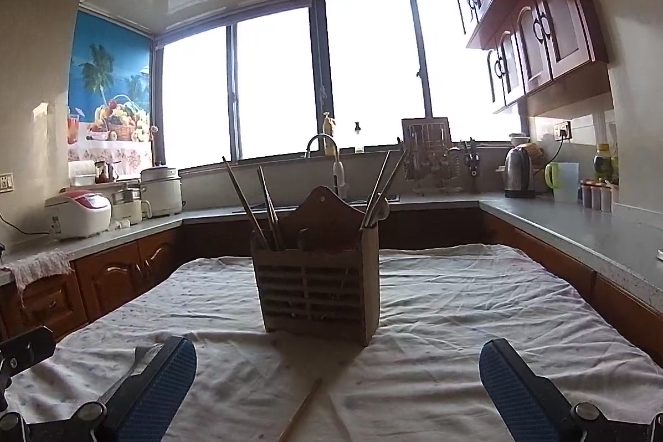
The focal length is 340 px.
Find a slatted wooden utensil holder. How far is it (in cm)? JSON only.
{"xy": [321, 286], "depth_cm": 39.5}
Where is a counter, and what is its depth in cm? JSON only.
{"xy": [604, 242], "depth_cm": 51.2}
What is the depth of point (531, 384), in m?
0.076
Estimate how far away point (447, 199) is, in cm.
142.1
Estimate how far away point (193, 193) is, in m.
2.247
